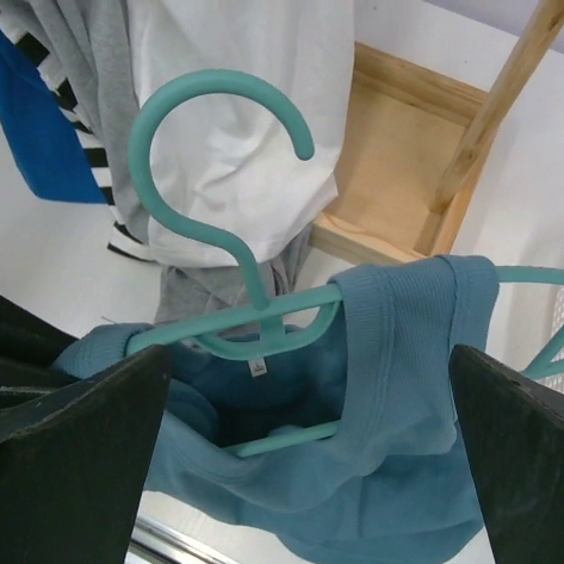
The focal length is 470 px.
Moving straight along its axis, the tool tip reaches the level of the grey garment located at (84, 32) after 24.7 centimetres.
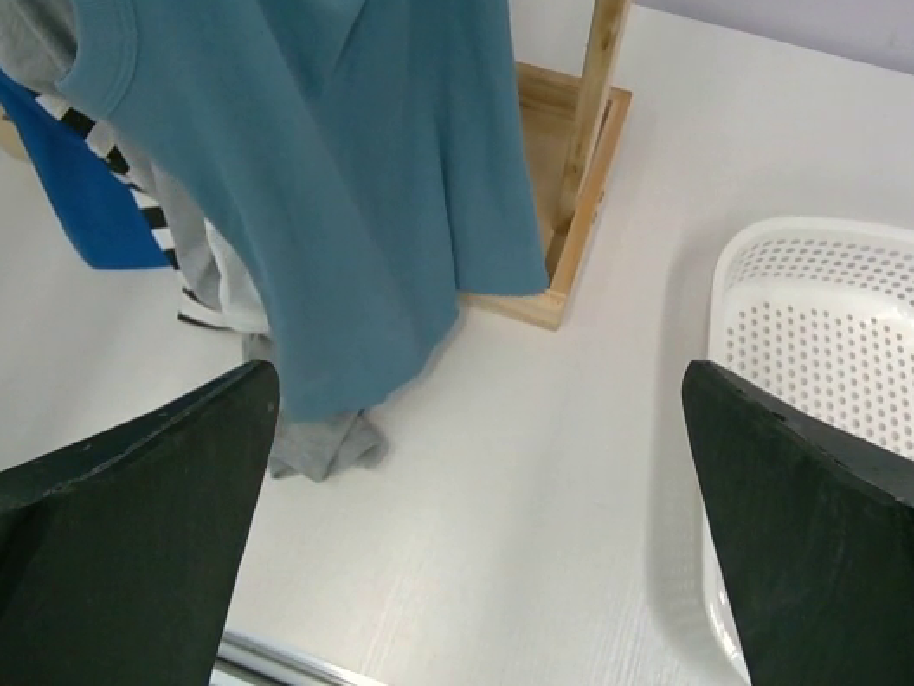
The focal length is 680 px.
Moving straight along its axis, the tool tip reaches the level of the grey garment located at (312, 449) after 16.2 centimetres.
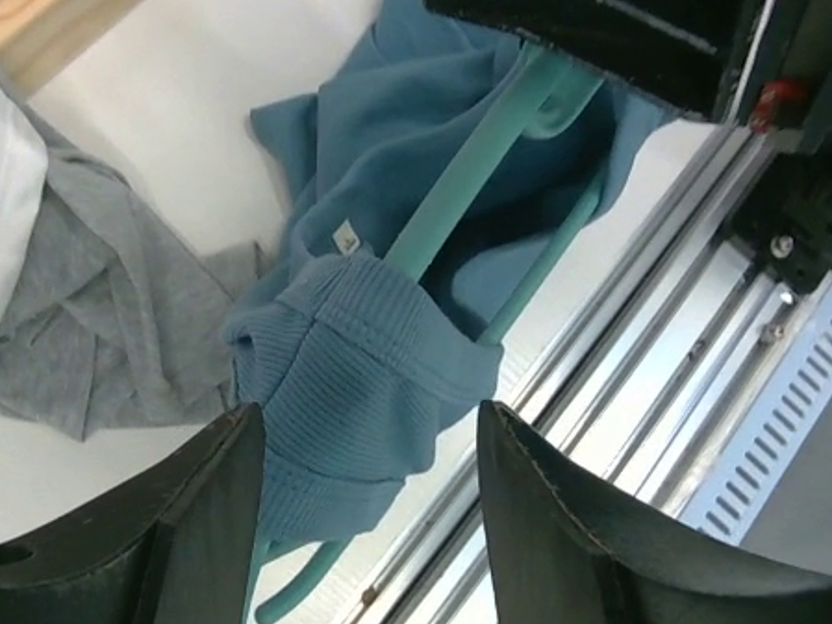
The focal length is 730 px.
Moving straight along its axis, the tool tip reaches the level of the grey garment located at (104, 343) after 14.1 centimetres.
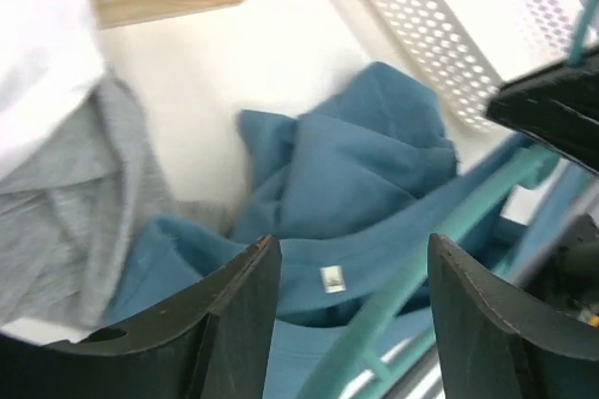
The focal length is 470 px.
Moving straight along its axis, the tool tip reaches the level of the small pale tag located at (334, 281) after 6.0 centimetres.
